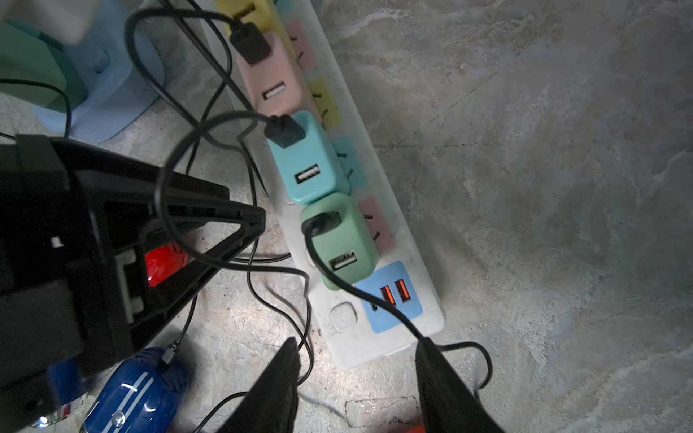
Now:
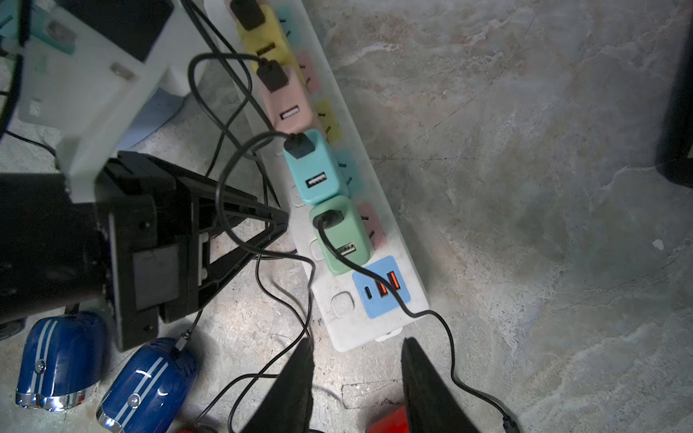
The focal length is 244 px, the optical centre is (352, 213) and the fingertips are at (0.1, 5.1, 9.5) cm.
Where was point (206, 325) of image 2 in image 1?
[197, 334]
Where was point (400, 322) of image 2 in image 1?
[409, 338]
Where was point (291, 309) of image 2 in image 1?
[288, 318]
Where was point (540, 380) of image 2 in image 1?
[572, 400]
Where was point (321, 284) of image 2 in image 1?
[319, 294]
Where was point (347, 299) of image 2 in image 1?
[348, 311]
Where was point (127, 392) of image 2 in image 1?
[111, 409]
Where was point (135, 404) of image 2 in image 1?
[119, 422]
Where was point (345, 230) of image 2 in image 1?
[342, 236]
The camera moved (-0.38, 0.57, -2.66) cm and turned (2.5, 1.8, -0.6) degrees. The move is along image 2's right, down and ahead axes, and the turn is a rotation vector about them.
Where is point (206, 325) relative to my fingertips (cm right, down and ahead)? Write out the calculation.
Same point in image 1: (197, 334)
Lens distortion: small
Corrected for the turn = (197, 334) rotated by (-2.5, -1.8, 0.6) degrees = (181, 349)
Parallax in x = 181 − 206 = -25 px
Pixels from centre = 181 − 352 = -171 px
Depth = (focal length × move right − pixels from centre × move ahead) ÷ parallax = (244 × (-0.38) − (-171) × (-2.66)) ÷ (-25) = (-92.72 − 454.86) ÷ (-25) = -547.58 ÷ (-25) = 21.9 cm
Right of the camera ≈ -13.1 cm
Down from the camera ≈ 9.4 cm
From the fingertips = (right, down, depth) − fingertips = (-13.1, 9.4, 21.9) − (0.1, 5.1, 9.5) = (-13.2, 4.3, 12.4) cm
Between the fingers? no
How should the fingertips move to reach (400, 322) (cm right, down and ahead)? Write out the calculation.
Same point in image 1: (409, 338)
Lens distortion: small
Corrected for the turn = (409, 338) rotated by (-2.5, -1.8, 0.6) degrees = (401, 351)
Parallax in y = 351 − 322 = 29 px
Pixels from centre = 351 − 213 = 138 px
Depth = (focal length × move down − pixels from centre × move ahead) ÷ parallax = (244 × 0.57 − 138 × (-2.66)) ÷ 29 = (139.08 − (-367.08)) ÷ 29 = 506.16 ÷ 29 = 17.5 cm
Right of the camera ≈ 3.4 cm
Down from the camera ≈ 7.2 cm
From the fingertips = (right, down, depth) − fingertips = (3.4, 7.2, 17.5) − (0.1, 5.1, 9.5) = (3.3, 2.1, 8.0) cm
Between the fingers? no
